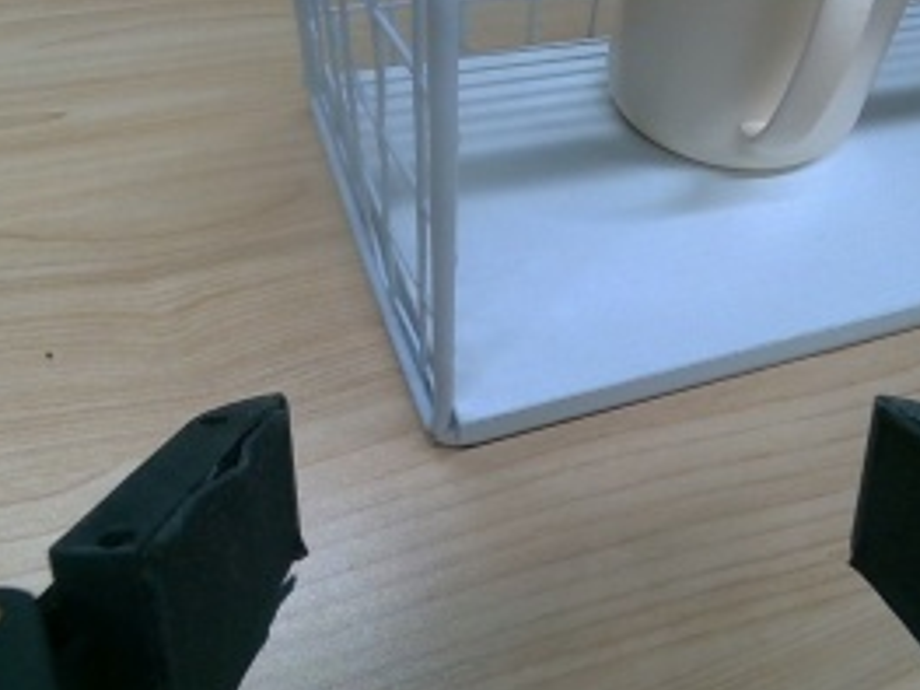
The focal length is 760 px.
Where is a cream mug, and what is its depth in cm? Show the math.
Pixel: (743, 54)
Opposite edges: (610, 73), (872, 73)
Size in the image = 872 - 610 = 262 px
Physical size: about 7.6 cm
Distance = focal length * physical size / size in the image = 760 * 7.6 / 262 = 22.0 cm
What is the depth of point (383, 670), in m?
0.160
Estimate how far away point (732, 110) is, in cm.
21.7
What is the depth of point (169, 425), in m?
0.191
